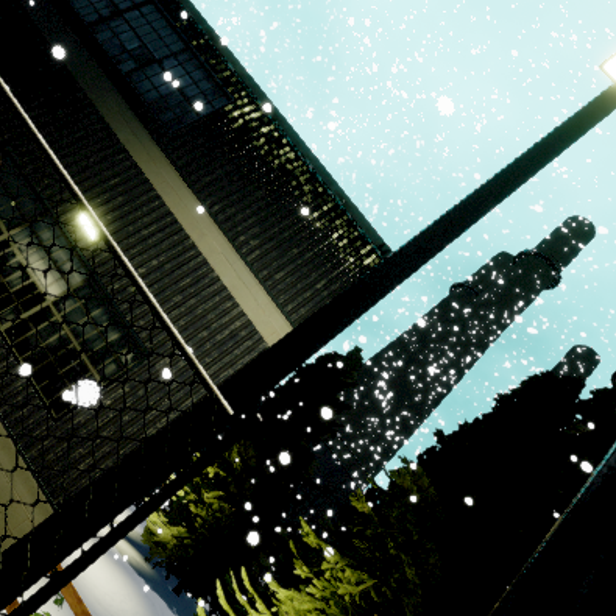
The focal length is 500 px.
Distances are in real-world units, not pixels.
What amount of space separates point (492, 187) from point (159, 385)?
515cm

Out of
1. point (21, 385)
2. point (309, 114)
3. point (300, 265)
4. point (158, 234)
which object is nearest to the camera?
point (21, 385)

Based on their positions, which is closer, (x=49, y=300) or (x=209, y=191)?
(x=49, y=300)

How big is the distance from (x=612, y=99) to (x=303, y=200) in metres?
4.92

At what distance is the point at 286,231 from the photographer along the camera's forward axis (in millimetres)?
8236

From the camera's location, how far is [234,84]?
8.60 metres

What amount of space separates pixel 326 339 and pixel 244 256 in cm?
511

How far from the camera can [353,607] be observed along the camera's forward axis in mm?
8935

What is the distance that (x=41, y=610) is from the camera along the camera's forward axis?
8.73 metres

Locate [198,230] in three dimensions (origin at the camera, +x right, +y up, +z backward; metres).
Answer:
(-1.77, 1.27, -7.72)

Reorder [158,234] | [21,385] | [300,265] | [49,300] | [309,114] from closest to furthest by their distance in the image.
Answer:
1. [21,385]
2. [49,300]
3. [158,234]
4. [300,265]
5. [309,114]

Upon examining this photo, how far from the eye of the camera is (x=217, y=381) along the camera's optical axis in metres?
7.30

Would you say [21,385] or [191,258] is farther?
[191,258]

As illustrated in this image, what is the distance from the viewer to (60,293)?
693 cm

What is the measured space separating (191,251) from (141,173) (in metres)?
1.54

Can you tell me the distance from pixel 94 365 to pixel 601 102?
21.5 ft

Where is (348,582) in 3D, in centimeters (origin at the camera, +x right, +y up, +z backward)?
(58, -443, -913)

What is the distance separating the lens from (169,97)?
27.1ft

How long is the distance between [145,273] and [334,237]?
3.21 meters

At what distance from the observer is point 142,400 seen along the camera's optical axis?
6894 millimetres

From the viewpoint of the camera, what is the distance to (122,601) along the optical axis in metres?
14.3

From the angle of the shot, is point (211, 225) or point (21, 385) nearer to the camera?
point (21, 385)

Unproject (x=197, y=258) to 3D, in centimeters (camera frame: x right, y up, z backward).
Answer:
(-176, 81, -761)
